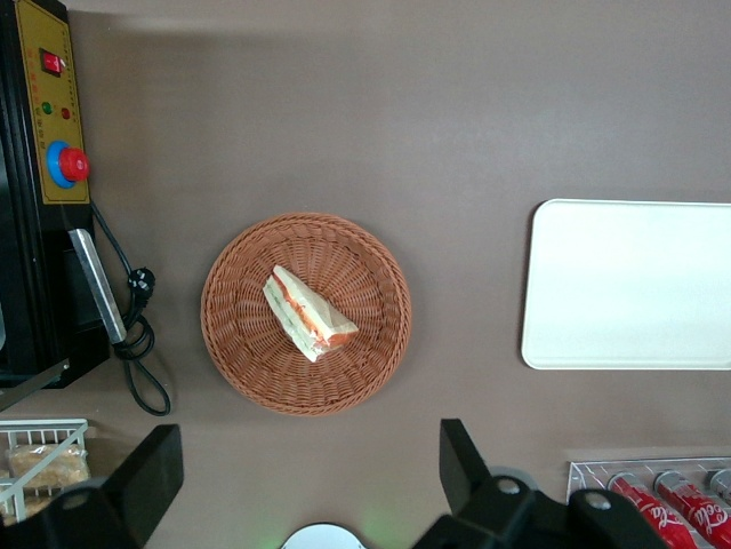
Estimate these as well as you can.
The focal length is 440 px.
Which way across the photo must the tray located at x=628, y=292 be dragged so that it reaches the sandwich? Answer right or left.
left
The spot occupied by the sandwich located at x=315, y=326 is where the basket located at x=336, y=257 needs to end up; what move in the camera's left/right, up/down and forward/back directions gets it there?
left by 0.019 metres, down by 0.090 metres, back by 0.089 metres
Does the basket located at x=336, y=257 have a width below 0.4 metres? Yes or no?
yes
